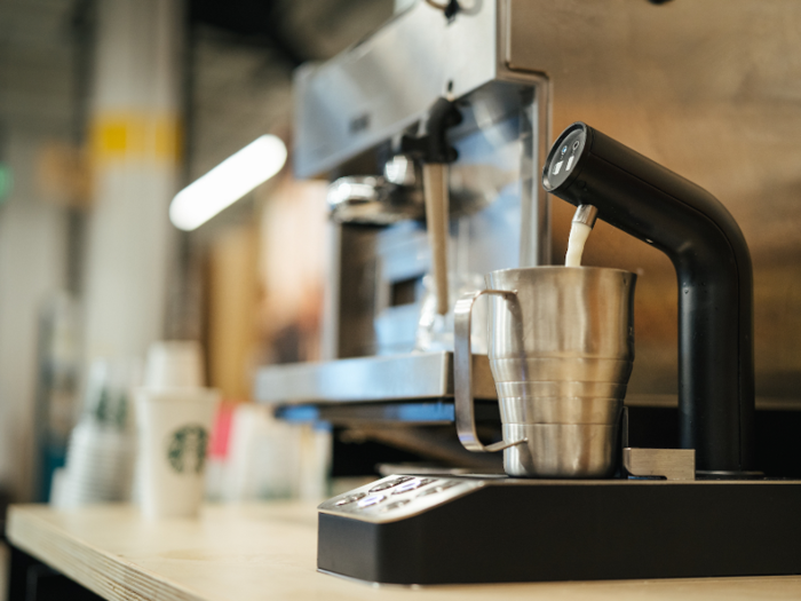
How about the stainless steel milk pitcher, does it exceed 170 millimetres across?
No
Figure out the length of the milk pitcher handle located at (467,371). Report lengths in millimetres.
103 millimetres
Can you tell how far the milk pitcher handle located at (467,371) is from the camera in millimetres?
943 millimetres
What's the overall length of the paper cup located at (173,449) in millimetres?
125 millimetres
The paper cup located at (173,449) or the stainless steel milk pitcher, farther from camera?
The paper cup
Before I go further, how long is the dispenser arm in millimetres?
272 millimetres
